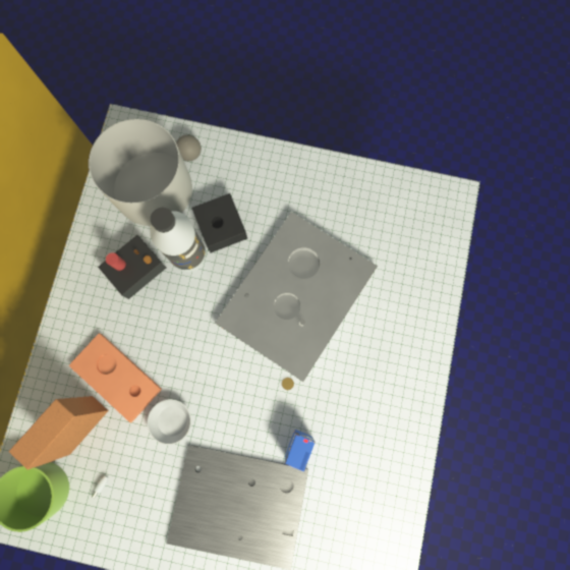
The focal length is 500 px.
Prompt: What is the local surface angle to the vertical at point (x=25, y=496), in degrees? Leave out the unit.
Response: 90

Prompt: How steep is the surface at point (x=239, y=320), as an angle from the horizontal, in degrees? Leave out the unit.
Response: 0

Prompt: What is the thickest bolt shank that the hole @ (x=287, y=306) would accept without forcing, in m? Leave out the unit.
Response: 0.04

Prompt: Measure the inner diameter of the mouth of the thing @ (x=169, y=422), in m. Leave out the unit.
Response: 0.06

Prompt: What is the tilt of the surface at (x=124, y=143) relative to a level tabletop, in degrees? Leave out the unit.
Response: 90

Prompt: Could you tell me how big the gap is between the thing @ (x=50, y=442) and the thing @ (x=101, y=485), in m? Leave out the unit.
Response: 0.06

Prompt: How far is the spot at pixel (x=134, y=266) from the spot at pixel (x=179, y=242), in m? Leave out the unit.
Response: 0.13

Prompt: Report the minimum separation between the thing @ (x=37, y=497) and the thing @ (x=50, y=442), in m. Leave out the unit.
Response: 0.02

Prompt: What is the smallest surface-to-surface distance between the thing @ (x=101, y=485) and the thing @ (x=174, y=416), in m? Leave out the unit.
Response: 0.09

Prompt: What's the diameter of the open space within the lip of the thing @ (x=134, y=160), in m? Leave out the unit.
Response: 0.13

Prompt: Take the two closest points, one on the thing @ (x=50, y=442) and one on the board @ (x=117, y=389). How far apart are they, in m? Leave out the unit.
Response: 0.01

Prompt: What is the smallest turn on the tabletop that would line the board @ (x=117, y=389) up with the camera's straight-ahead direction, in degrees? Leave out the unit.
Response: 51

